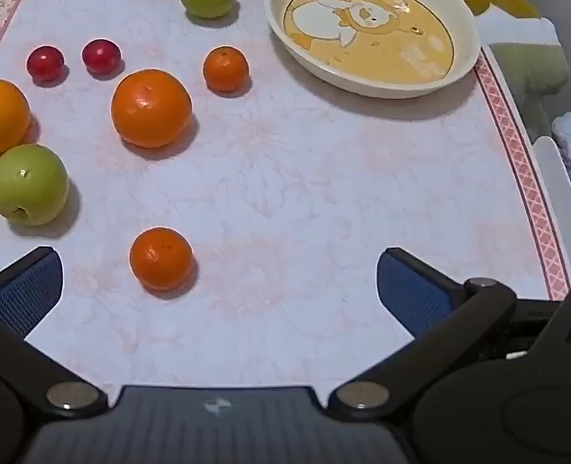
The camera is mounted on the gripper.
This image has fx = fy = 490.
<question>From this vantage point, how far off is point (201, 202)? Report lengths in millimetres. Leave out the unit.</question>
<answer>333</answer>
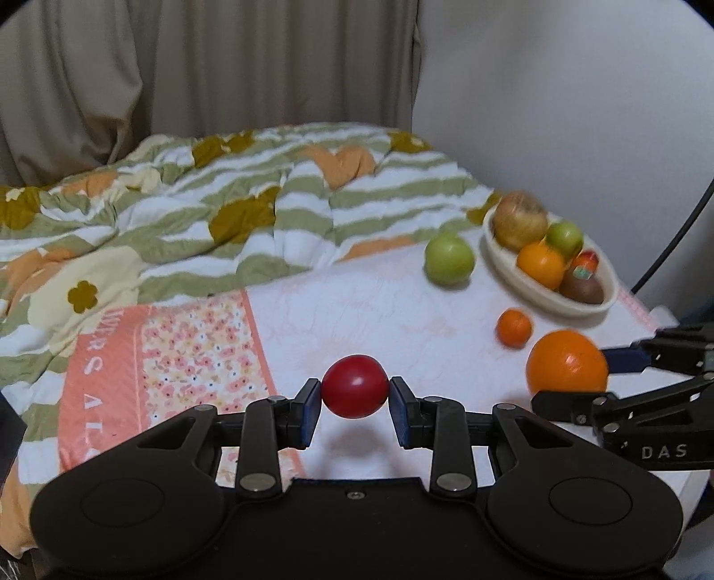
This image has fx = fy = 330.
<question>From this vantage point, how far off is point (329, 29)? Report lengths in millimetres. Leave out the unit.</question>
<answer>947</answer>
